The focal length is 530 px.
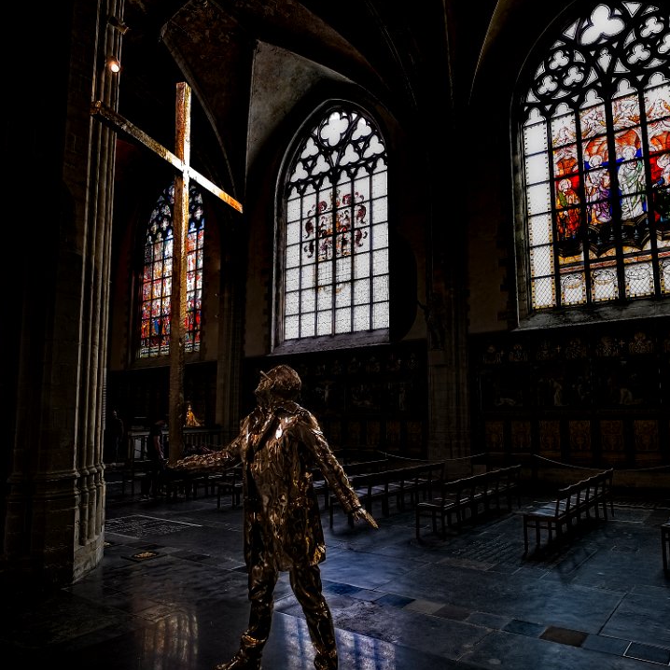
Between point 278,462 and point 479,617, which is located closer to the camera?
point 278,462

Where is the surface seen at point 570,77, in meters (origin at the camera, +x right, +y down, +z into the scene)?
(5.68, -6.19, 12.55)

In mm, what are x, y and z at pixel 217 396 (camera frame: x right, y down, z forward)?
(-3696, 1955, 16994)

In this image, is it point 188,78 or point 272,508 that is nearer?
point 272,508

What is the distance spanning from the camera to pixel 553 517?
621cm

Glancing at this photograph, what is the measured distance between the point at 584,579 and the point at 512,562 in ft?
2.78

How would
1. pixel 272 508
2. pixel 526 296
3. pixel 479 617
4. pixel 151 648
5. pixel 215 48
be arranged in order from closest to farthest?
pixel 272 508 → pixel 151 648 → pixel 479 617 → pixel 526 296 → pixel 215 48

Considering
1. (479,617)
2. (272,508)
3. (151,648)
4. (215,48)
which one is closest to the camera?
(272,508)

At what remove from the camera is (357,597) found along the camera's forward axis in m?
4.78

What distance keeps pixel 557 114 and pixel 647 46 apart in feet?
7.30

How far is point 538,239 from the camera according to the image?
1249cm

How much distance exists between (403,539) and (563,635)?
3.30 meters

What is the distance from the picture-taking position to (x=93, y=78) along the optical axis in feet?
20.6

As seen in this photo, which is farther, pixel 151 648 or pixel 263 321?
pixel 263 321

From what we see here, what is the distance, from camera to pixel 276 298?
668 inches

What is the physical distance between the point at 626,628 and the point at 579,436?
7.76m

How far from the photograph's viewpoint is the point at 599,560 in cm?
570

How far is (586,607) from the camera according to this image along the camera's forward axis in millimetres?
4309

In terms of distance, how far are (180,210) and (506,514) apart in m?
7.46

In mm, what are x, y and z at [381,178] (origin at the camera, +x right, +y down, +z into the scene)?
(1366, -4558, 15494)

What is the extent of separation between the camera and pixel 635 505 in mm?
8972

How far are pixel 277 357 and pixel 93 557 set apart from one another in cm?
1044

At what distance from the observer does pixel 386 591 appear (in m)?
4.92
